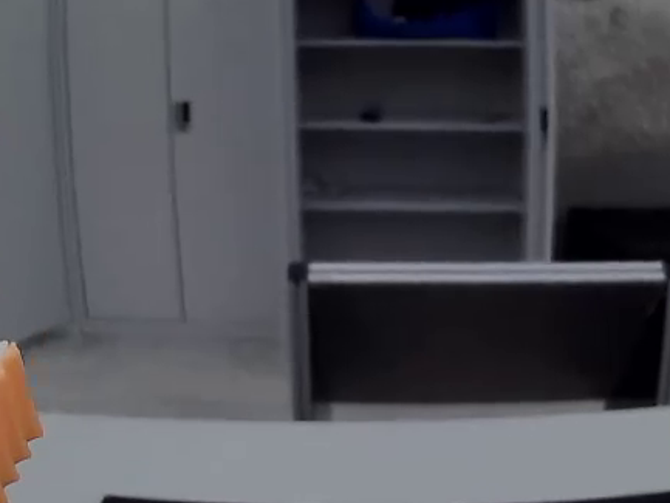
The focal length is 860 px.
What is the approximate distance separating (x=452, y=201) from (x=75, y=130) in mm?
1690

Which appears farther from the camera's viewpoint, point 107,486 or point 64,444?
point 64,444

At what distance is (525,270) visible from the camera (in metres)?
1.678

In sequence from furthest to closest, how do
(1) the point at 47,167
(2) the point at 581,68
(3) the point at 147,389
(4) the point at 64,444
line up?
(2) the point at 581,68 → (1) the point at 47,167 → (3) the point at 147,389 → (4) the point at 64,444

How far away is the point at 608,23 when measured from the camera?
3799 millimetres

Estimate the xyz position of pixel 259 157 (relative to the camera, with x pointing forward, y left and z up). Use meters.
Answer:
(3.494, 0.313, 0.387)

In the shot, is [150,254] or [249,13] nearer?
[249,13]

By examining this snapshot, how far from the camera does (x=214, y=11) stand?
3.374 metres

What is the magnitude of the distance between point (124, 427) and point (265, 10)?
8.384ft

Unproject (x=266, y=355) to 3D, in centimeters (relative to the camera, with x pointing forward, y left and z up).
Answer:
(349.2, 28.1, -42.7)

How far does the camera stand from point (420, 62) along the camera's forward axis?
3.777 metres

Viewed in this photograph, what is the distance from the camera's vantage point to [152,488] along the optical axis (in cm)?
94.2

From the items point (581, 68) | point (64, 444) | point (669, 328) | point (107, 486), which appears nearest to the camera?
point (107, 486)

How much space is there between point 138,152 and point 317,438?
267.3 centimetres

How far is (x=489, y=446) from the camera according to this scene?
1044mm

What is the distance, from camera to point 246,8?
3359 mm

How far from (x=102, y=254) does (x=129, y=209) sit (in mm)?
249

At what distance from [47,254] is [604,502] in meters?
3.122

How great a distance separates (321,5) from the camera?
3.739m

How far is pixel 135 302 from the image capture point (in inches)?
146.10

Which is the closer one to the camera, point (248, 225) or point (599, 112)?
point (248, 225)

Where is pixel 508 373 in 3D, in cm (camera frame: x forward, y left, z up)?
(168.5, -34.9, -24.8)

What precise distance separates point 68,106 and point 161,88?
0.447m
